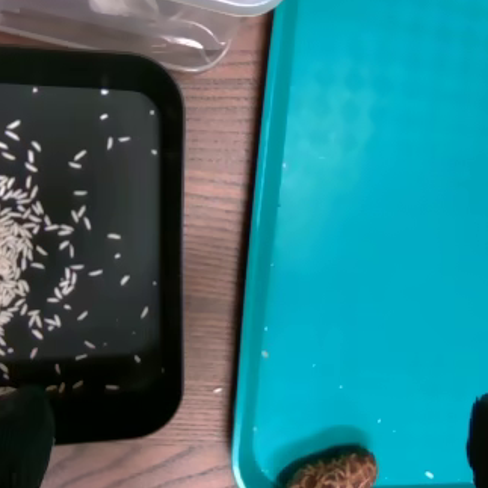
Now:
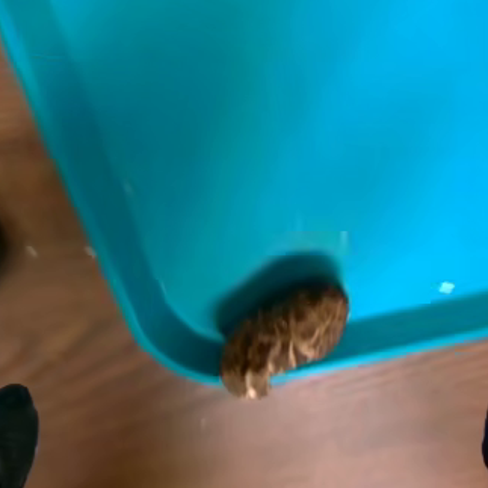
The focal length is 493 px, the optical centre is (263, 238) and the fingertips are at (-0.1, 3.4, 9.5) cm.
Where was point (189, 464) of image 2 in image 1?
out of view
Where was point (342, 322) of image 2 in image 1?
[371, 483]
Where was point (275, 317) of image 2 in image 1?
[334, 468]
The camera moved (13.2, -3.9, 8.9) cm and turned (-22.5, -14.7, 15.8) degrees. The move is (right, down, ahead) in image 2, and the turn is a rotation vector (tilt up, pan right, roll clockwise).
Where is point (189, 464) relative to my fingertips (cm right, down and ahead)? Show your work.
In image 1: out of view, so can't triangulate
Estimated depth ~ 27.2 cm
Right of the camera = (x - centre x) * depth / focal length = (189 - 263) * 27.2 / 493 = -4.1 cm
Down from the camera = (y - centre y) * depth / focal length = (464 - 238) * 27.2 / 493 = 12.5 cm
Offset = (right, down, depth) - fingertips = (-4.1, 12.5, 27.2) - (-0.1, 3.4, 9.5) = (-4.0, 9.1, 17.7) cm
Would the fingertips close on that exact spot? no
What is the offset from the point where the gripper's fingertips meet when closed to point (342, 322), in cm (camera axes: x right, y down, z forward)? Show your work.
In image 1: (371, 483)
Lens distortion: small
Corrected for the turn = (371, 483) rotated by (22.5, 14.7, -15.8) degrees = (535, 231)
Parallax in x = 535 - 342 = 193 px
Pixels from centre = 535 - 263 = 272 px
Depth = (focal length * move right - pixels from centre * move ahead) / parallax = (493 * 13.2 - 272 * 8.9) / 193 = (6507.6 - 2420.8) / 193 = 4086.8 / 193 = 21.2 cm
Right of the camera = (x - centre x) * depth / focal length = (342 - 263) * 21.2 / 493 = 3.4 cm
Down from the camera = (y - centre y) * depth / focal length = (322 - 238) * 21.2 / 493 = 3.6 cm
Offset = (right, down, depth) - fingertips = (3.4, 3.6, 21.2) - (-0.1, 3.4, 9.5) = (3.5, 0.2, 11.7) cm
Would the fingertips close on that exact spot? no
